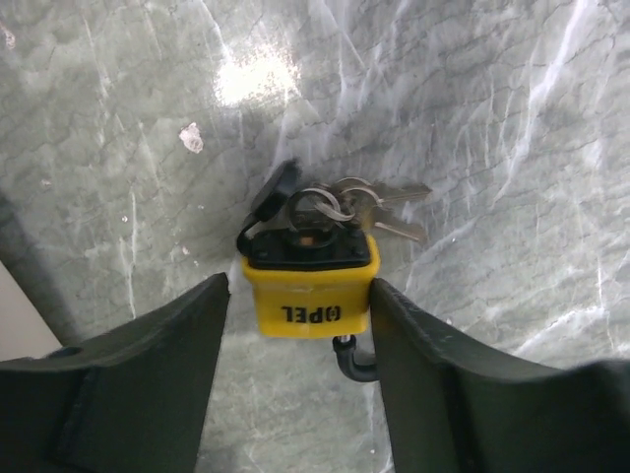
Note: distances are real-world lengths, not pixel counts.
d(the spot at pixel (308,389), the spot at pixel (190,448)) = 3.8 inches
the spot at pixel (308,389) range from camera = 7.7 inches
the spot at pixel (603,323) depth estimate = 6.8 inches
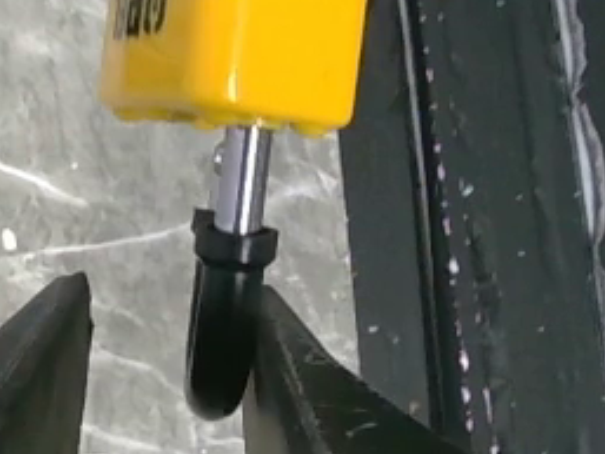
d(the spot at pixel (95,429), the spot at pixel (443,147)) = 7.1 inches
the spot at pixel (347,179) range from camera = 15.0 inches
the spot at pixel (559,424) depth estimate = 15.1 inches
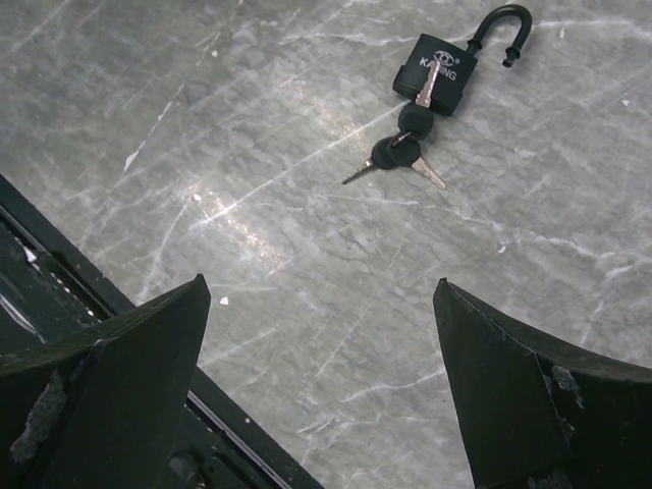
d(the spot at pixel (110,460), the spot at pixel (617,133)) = 15.4 inches
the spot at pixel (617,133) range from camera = 12.7 inches
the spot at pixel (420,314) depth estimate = 14.2 inches
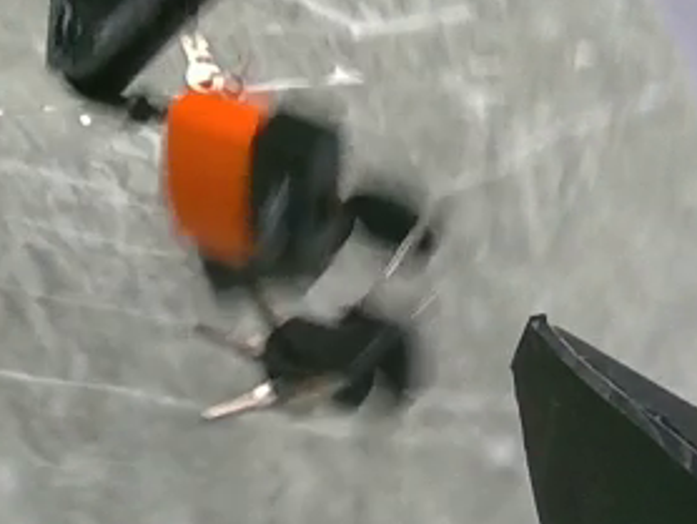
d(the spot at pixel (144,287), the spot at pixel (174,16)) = 9.9 inches
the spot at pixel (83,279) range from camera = 18.5 inches
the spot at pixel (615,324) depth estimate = 24.1 inches
